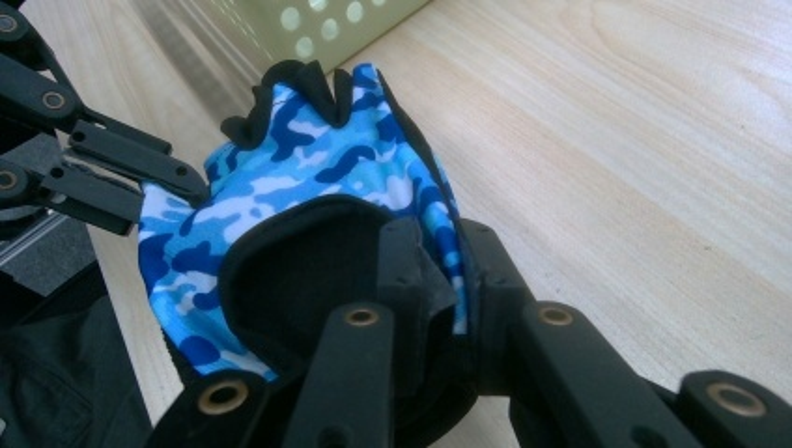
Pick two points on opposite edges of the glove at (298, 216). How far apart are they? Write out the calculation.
Actual size: about 7.0 cm
Edges: (139, 255), (445, 180)
Size in the image = sqrt((445 - 139)^2 + (255 - 180)^2) = 315 px
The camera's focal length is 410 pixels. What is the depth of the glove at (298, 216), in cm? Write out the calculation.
Distance from the camera = focal length * actual size / size in the image = 410 * 7.0 / 315 = 9.1 cm
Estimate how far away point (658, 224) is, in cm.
14.0
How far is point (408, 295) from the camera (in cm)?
7.0
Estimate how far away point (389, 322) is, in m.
0.065
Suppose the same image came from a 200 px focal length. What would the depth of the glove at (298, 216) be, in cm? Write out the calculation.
Distance from the camera = focal length * actual size / size in the image = 200 * 7.0 / 315 = 4.4 cm
